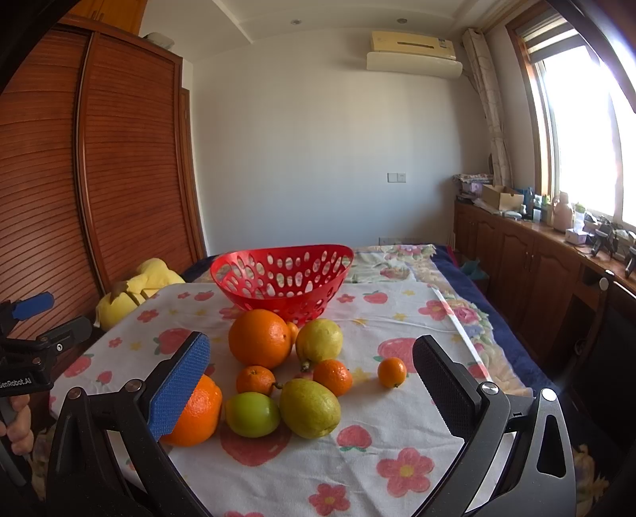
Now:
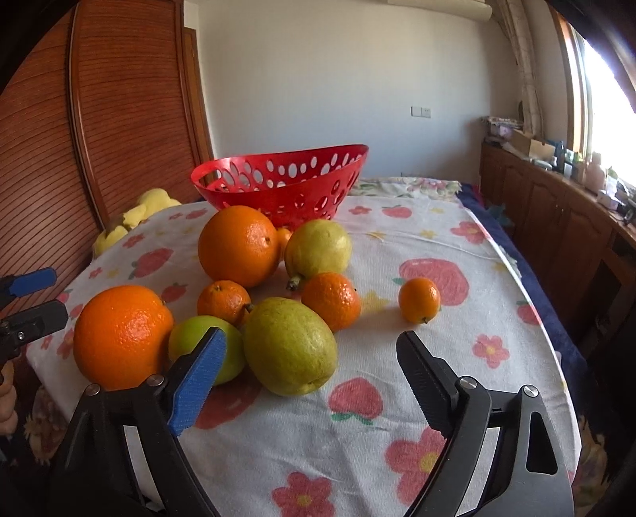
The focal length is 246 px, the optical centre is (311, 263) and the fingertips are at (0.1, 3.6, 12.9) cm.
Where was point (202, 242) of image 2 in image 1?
[233, 336]
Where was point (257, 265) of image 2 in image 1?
[278, 354]
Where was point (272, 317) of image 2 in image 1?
[302, 392]
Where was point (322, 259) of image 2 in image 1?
[324, 350]
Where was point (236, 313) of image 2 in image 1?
[268, 388]
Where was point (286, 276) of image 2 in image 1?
[297, 360]
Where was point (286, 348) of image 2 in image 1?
[313, 409]
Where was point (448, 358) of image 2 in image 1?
[414, 408]
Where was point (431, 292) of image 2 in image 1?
[399, 367]
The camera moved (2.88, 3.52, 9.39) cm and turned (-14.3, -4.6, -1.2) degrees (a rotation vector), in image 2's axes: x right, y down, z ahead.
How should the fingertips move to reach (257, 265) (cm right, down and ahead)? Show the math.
Same point in image 1: (278, 354)
Lens distortion: small
Corrected for the turn = (278, 354) rotated by (14.3, 4.6, 1.2) degrees = (298, 288)
Disparity in x = 298 - 257 = 41 px
Pixels from centre = 298 - 311 = -13 px
Depth = (focal length * move right - pixels from centre * move ahead) / disparity = (246 * 2.88 - (-13) * 9.39) / 41 = (708.48 - (-122.07)) / 41 = 830.55 / 41 = 20.3 cm
Right of the camera = (x - centre x) * depth / focal length = (257 - 311) * 20.3 / 246 = -4.5 cm
Down from the camera = (y - centre y) * depth / focal length = (265 - 263) * 20.3 / 246 = 0.2 cm
Offset = (right, down, depth) - fingertips = (-4.5, 0.2, 20.3) - (0.1, 3.6, 12.9) = (-4.6, -3.4, 7.4) cm
Between the fingers? no
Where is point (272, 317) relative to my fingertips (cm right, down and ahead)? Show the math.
Same point in image 1: (302, 392)
Lens distortion: large, but it has little effect on this depth
Corrected for the turn = (302, 392) rotated by (14.3, 4.6, 1.2) degrees = (320, 321)
Disparity in x = 320 - 272 = 48 px
Pixels from centre = 320 - 311 = 9 px
Depth = (focal length * move right - pixels from centre * move ahead) / disparity = (246 * 2.88 - 9 * 9.39) / 48 = (708.48 - 84.51) / 48 = 623.97 / 48 = 13.0 cm
Right of the camera = (x - centre x) * depth / focal length = (272 - 311) * 13.0 / 246 = -2.1 cm
Down from the camera = (y - centre y) * depth / focal length = (317 - 263) * 13.0 / 246 = 2.9 cm
Offset = (right, down, depth) - fingertips = (-2.1, 2.9, 13.0) - (0.1, 3.6, 12.9) = (-2.2, -0.7, 0.1) cm
Between the fingers? maybe
